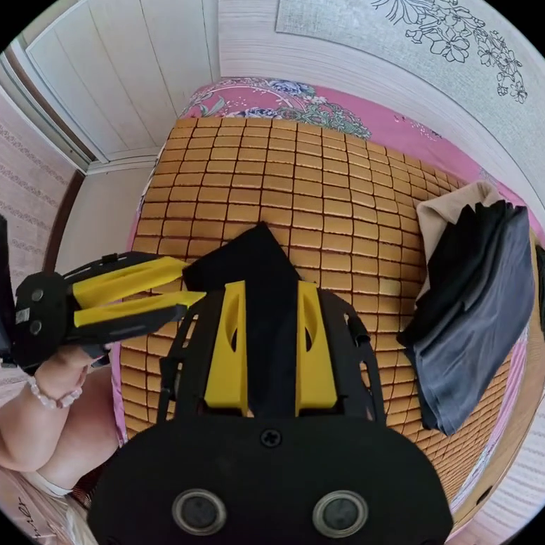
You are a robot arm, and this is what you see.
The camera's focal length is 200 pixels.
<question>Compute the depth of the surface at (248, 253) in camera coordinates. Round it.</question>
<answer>From the lens, the surface at (248, 253) is about 0.24 m away.</answer>
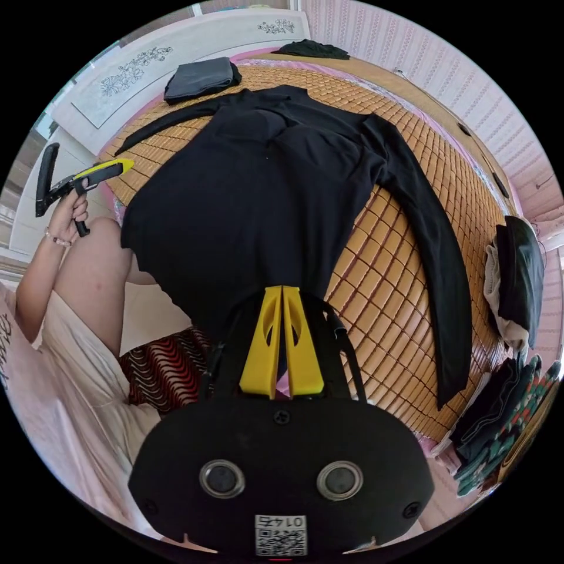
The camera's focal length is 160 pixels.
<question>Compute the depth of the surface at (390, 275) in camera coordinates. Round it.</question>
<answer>From the lens, the surface at (390, 275) is about 0.22 m away.</answer>
